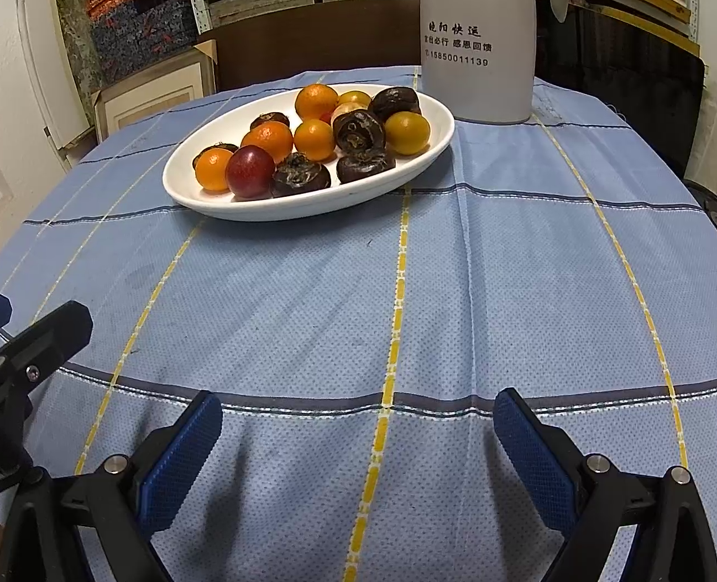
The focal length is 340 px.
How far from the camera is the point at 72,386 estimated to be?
0.510 ft

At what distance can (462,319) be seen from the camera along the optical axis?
164 mm

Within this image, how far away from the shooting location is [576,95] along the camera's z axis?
1.252 ft

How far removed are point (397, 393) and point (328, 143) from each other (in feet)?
0.646

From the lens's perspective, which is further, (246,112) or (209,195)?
(246,112)

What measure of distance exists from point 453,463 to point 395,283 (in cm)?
9.9

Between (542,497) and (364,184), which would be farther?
(364,184)

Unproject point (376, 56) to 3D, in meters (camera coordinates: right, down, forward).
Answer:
(0.060, -0.772, 0.925)

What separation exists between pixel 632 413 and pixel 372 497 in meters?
0.128

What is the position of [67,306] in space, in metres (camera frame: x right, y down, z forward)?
(-0.107, 0.005, 0.091)

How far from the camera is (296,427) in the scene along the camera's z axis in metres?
0.136

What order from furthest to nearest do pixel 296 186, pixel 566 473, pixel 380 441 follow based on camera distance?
pixel 296 186 → pixel 380 441 → pixel 566 473

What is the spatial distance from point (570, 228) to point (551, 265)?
47 mm

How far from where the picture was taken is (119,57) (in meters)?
0.942

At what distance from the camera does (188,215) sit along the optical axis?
0.842 feet

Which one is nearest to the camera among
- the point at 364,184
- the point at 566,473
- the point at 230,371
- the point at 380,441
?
the point at 566,473

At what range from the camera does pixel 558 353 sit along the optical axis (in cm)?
14.4

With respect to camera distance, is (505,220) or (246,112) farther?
(246,112)

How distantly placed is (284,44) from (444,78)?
90.6 centimetres

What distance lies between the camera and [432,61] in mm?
311

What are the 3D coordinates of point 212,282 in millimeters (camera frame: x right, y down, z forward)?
(-92, -5, 200)

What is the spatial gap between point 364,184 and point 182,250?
0.463 ft

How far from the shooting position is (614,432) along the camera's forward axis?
11.2 cm
